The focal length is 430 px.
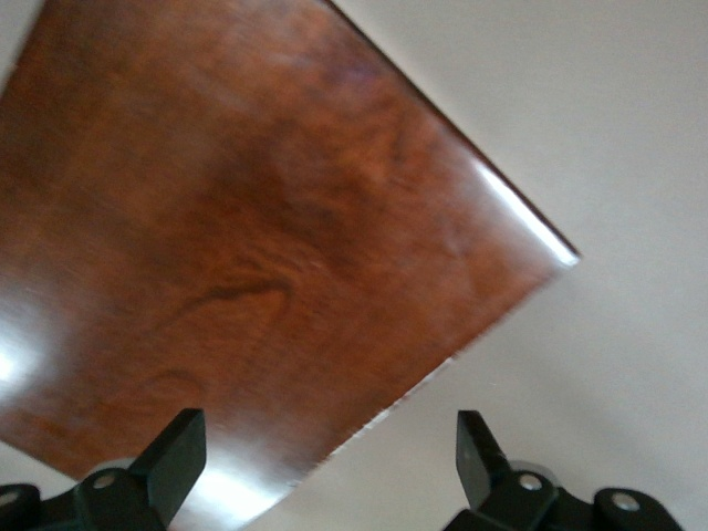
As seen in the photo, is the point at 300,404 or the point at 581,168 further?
the point at 581,168

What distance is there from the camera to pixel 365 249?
21.9cm

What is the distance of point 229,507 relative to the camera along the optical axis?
30.4 cm

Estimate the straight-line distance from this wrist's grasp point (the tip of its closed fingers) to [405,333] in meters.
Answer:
0.087

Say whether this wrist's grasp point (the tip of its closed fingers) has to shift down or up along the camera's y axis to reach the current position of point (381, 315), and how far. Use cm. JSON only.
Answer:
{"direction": "up", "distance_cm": 3.7}

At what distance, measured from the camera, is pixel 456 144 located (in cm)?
19.7

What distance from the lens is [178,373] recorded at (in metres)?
0.258

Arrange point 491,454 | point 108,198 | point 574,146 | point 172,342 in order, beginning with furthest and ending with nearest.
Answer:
point 574,146 → point 172,342 → point 108,198 → point 491,454

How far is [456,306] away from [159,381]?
0.601ft

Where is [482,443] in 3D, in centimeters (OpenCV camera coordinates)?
(3.7, 5.1, 12.6)

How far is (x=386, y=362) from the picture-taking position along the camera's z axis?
24.7 centimetres

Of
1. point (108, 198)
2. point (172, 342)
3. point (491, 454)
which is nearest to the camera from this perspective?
point (491, 454)

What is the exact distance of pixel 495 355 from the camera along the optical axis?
0.492 meters

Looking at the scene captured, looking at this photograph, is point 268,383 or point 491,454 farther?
point 268,383

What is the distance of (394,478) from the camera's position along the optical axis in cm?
57.7

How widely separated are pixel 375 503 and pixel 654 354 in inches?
15.99

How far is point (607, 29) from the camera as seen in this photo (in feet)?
1.164

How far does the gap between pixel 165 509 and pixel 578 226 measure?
42.5cm

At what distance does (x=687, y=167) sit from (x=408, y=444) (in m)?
0.430

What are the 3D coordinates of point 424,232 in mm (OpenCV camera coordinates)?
(33, -19, 214)

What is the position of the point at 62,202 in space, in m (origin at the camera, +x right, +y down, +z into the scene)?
(-0.150, -0.034, 0.216)

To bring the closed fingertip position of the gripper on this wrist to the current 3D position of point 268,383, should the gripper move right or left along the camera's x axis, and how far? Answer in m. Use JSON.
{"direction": "left", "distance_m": 0.043}

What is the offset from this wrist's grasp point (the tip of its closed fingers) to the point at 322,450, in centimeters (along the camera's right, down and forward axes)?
(-1.2, 5.5, 11.3)

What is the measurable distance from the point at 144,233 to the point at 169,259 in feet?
0.059

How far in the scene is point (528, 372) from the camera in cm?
49.9

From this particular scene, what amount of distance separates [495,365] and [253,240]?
372 mm

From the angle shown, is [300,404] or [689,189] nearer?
[300,404]
